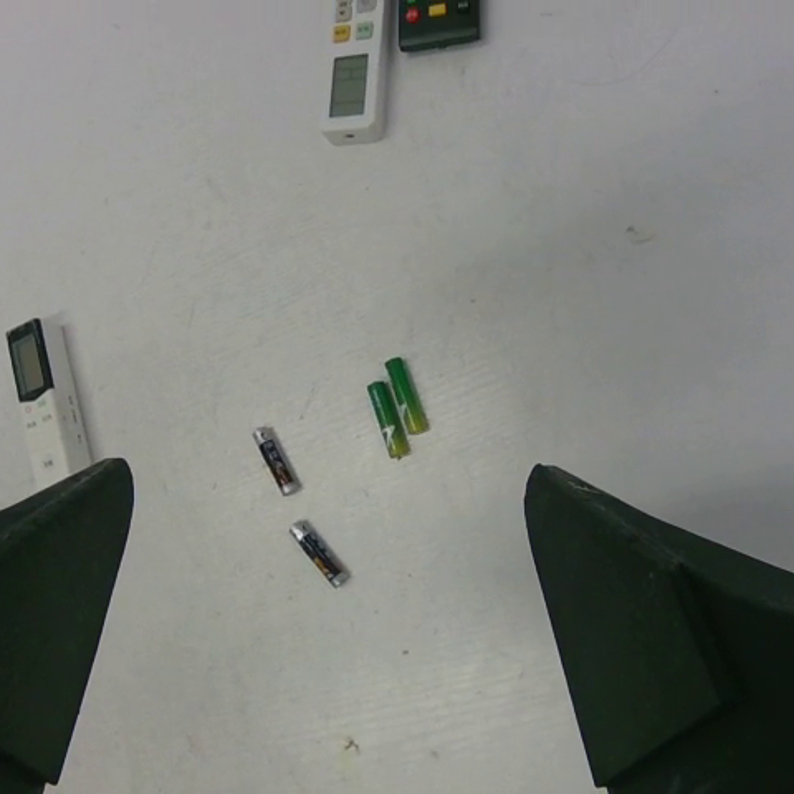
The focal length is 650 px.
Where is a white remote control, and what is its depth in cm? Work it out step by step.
Pixel: (354, 108)
Edges: (328, 71), (385, 73)
Apparent size = sqrt((385 - 328)^2 + (73 - 71)^2) = 57 px
Physical size: about 3.5 cm
Depth = focal length * physical size / apparent size = 650 * 3.5 / 57 = 39.9 cm
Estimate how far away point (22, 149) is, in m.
0.482
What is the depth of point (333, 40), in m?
0.384
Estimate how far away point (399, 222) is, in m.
0.378
